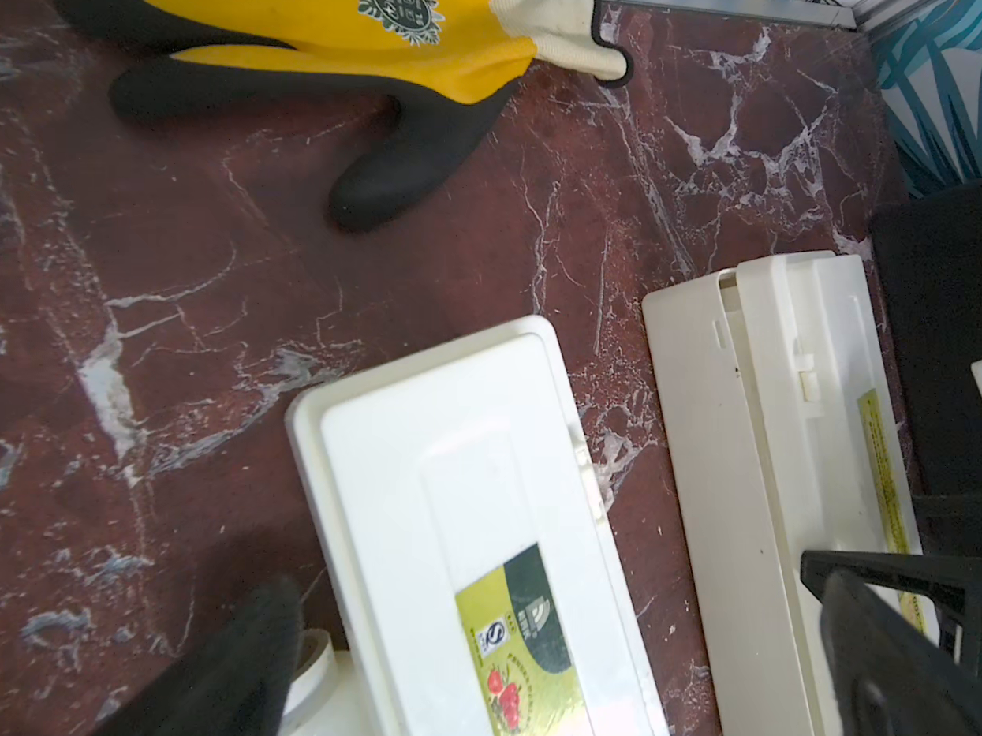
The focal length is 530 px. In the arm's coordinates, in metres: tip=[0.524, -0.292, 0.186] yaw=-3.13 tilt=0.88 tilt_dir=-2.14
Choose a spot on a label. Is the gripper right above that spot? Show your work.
Label: at (515, 638)
Where the gripper would land: (423, 536)
Offset right in the image ≈ 0.031 m
Offset up in the image ≈ -0.029 m
Image right, in the arm's axes = (cos(yaw), sin(yaw)) = (cos(-3.13), sin(-3.13)) = (-1.000, -0.012)
Image up, in the arm's axes = (-sin(yaw), cos(yaw)) = (0.012, -1.000)
Move = offset right × image right + offset up × image up = 0.031 × (-1.000, -0.012) + (-0.029) × (0.012, -1.000) = (-0.031, 0.029) m
Goal = tip + move = (0.524, -0.292) + (-0.031, 0.029) = (0.493, -0.263) m
Distance to move = √((-0.031)² + 0.029²) = 0.042 m
Lined up (within 0.02 m)? 0.042 ≥ 0.02, so no
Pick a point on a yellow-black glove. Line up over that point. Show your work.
Yellow-black glove: at (284, 4)
Where the gripper would land: (423, 536)
Offset right in the image ≈ -0.049 m
Offset up in the image ≈ 0.189 m
Image right, in the arm's axes = (cos(yaw), sin(yaw)) = (cos(-3.13), sin(-3.13)) = (-1.000, -0.012)
Image up, in the arm's axes = (-sin(yaw), cos(yaw)) = (0.012, -1.000)
Move = offset right × image right + offset up × image up = -0.049 × (-1.000, -0.012) + 0.189 × (0.012, -1.000) = (0.051, -0.188) m
Goal = tip + move = (0.524, -0.292) + (0.051, -0.188) = (0.575, -0.480) m
Distance to move = √(0.051² + (-0.188)²) = 0.195 m
Lined up already (within 0.02 m)? 0.195 ≥ 0.02, so no
